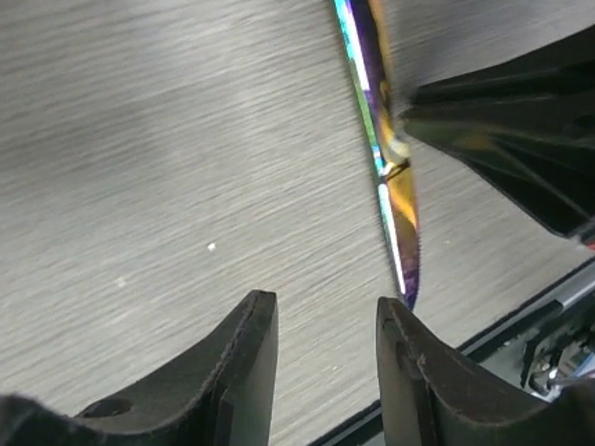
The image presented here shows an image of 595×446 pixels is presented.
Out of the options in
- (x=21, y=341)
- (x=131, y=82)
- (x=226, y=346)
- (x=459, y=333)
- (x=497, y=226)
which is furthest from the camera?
(x=459, y=333)

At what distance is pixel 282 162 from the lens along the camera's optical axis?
207mm

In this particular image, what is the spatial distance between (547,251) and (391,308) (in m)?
0.29

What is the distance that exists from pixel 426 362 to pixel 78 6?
124mm

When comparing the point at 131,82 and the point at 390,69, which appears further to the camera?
the point at 390,69

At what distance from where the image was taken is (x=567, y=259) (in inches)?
15.93

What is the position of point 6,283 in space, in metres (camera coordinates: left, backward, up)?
(0.089, -0.172, -0.019)

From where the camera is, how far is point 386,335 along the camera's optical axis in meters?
0.12

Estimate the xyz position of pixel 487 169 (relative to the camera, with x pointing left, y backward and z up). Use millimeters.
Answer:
(-76, -215, 21)

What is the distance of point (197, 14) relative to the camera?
16.3 cm

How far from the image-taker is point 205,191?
195mm

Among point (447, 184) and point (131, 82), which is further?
point (447, 184)

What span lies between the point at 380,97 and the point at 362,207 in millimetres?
52

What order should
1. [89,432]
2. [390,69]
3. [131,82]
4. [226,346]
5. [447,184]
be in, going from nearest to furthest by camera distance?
[89,432], [226,346], [131,82], [390,69], [447,184]

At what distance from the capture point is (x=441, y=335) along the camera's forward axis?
0.35 meters

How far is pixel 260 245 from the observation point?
0.22 metres

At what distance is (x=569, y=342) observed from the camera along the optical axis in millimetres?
463

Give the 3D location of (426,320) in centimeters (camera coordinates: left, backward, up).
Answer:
(-7.9, -32.8, -6.0)

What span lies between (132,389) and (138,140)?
104 millimetres

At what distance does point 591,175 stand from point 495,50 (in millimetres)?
86

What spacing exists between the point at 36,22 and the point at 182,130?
5.1 centimetres

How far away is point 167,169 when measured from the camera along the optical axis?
18.3 cm

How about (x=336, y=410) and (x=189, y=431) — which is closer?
(x=189, y=431)
